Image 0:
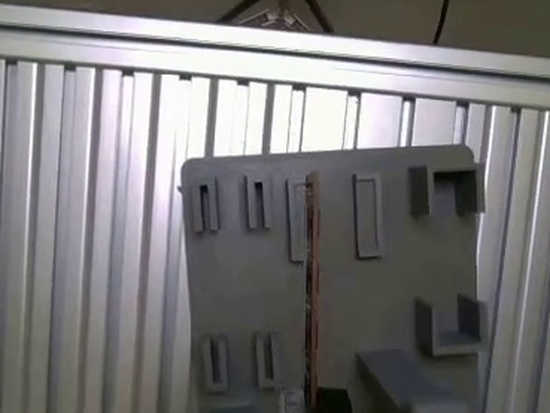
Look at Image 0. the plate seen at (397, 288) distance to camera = 16.5 in
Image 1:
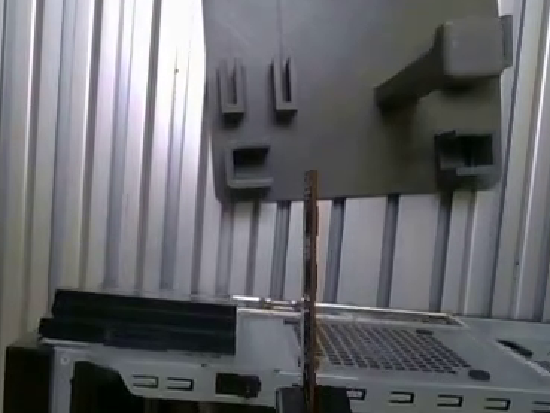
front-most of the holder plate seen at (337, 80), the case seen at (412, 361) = The case
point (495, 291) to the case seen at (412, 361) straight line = 6.8 in
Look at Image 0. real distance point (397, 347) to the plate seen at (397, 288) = 1.7 in
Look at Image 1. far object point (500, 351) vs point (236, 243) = Point (236, 243)
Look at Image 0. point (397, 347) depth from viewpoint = 16.5 in
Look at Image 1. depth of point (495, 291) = 17.0 in
